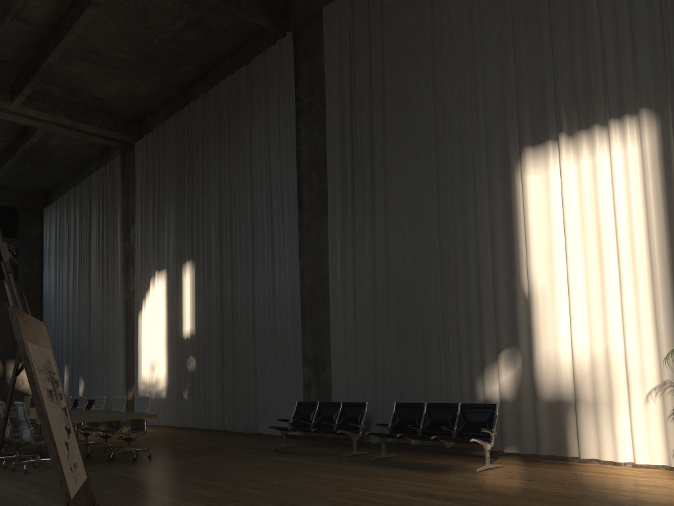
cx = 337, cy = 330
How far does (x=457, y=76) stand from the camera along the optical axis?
9.23 metres

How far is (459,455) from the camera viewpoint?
8803 millimetres

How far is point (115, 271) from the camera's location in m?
18.6

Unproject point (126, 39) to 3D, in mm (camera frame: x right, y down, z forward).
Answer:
(-4980, -6895, 13699)

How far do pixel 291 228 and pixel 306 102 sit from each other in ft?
8.78

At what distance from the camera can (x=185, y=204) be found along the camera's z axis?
15.5 metres

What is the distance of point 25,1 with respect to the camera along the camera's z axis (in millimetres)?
12241

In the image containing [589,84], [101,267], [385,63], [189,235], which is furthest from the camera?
[101,267]

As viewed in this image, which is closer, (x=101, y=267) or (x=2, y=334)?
(x=101, y=267)

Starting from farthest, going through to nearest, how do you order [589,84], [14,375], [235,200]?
1. [235,200]
2. [589,84]
3. [14,375]

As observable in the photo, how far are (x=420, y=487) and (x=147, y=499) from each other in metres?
2.94

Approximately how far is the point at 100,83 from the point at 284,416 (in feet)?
34.7

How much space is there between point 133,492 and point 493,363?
5.27 m

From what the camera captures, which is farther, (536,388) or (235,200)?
(235,200)

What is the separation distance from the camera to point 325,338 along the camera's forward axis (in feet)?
37.8

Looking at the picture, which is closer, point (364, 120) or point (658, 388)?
point (658, 388)

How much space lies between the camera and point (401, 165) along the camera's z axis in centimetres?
1002

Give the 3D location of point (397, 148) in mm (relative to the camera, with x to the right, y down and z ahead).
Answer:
(1049, -3180, 10075)

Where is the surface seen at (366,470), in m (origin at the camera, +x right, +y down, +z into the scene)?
(0.39, 1.84, 7.62)

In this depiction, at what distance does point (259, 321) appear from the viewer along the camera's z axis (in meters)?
12.9

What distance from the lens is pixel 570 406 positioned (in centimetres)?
775

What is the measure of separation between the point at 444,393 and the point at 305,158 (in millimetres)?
6005

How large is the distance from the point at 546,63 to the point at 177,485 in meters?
7.52
